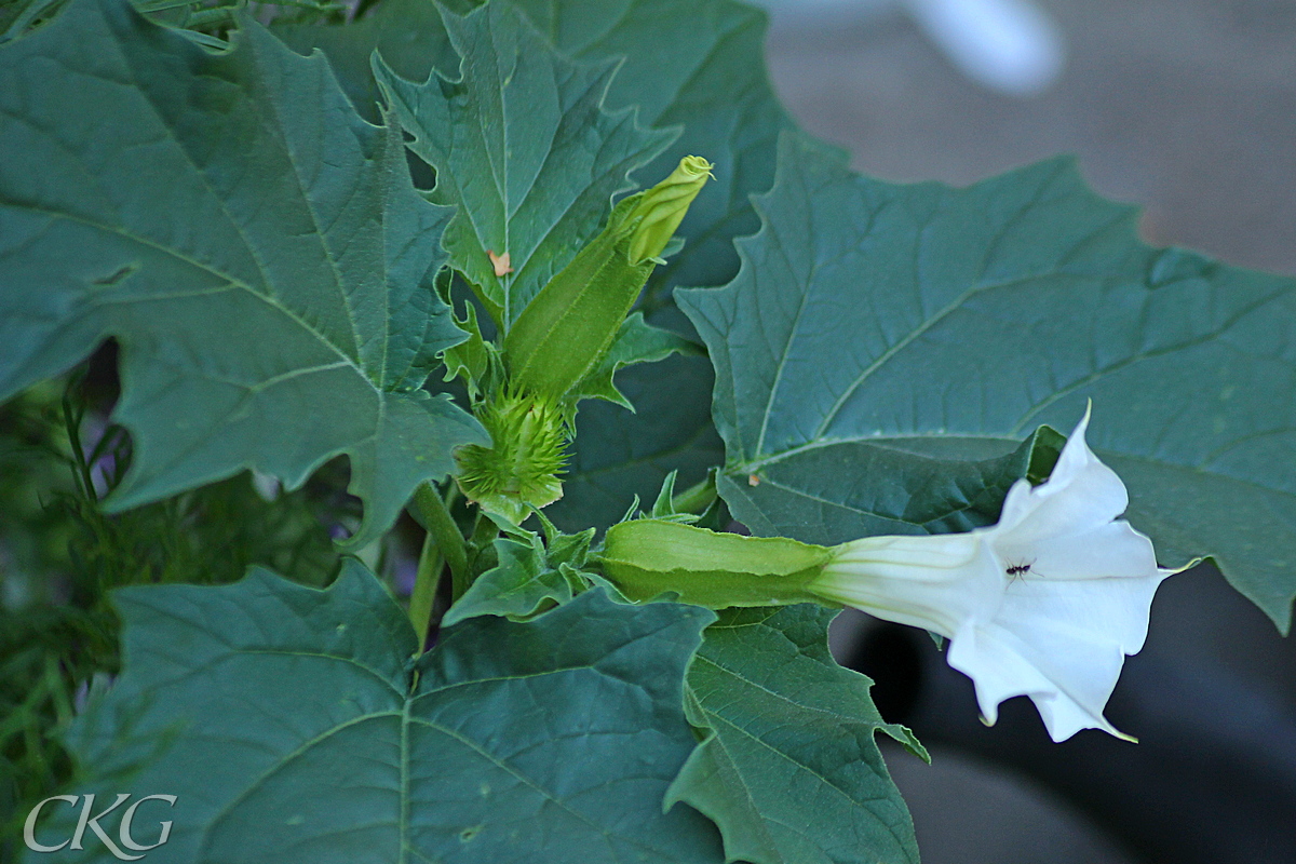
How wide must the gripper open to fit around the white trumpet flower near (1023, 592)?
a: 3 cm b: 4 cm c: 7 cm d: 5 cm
d

